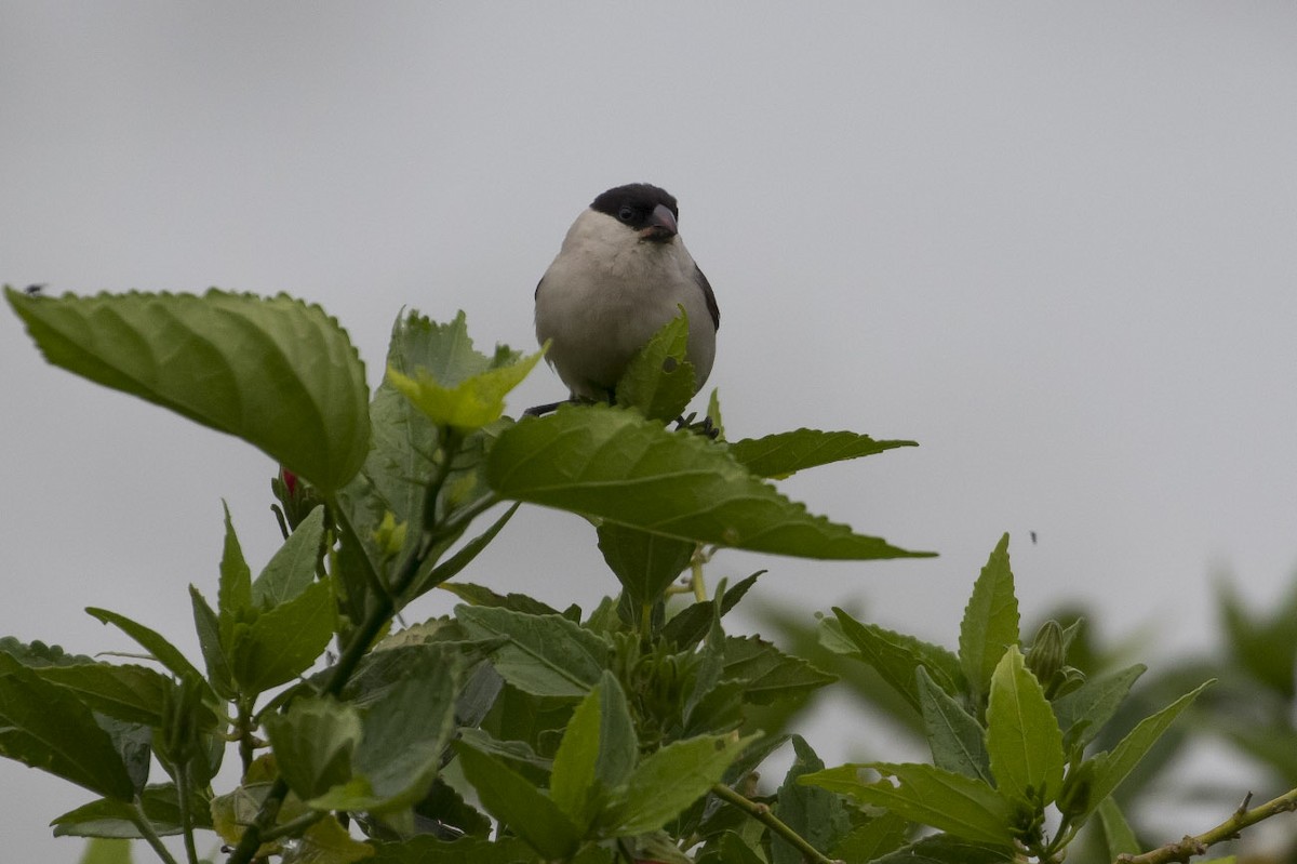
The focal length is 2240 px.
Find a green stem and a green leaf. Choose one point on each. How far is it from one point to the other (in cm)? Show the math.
Green stem: at (359, 643), depth ~ 50.4 cm
Green leaf: at (662, 487), depth ~ 48.8 cm
Difference in the image plane ~ 7.7 cm
Depth difference = 50.4 - 48.8 = 1.6 cm
Total distance = sqrt(difference in the image plane**2 + depth difference**2) = sqrt(7.7**2 + 1.6**2) = 7.9 cm
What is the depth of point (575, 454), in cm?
48.8
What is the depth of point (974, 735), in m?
0.58
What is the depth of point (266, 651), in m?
0.55
